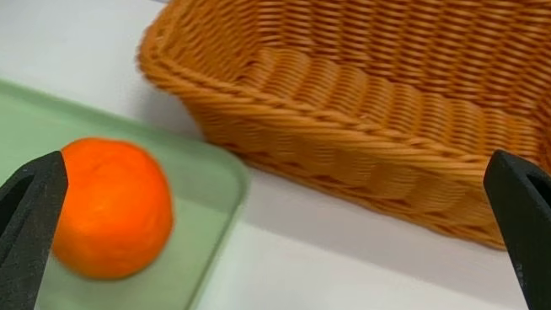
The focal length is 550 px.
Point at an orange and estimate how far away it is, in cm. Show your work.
Location: (115, 223)
Opposite edges: (108, 279), (121, 140)
Span in the image = √((121 − 108)² + (279 − 140)²) = 140 px
Actual span ≈ 7.3 cm
Distance = focal length × actual span / span in the image = 550 × 7.3 / 140 = 28.7 cm
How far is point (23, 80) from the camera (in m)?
0.42
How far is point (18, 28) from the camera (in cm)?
46.9
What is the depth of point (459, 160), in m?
0.27
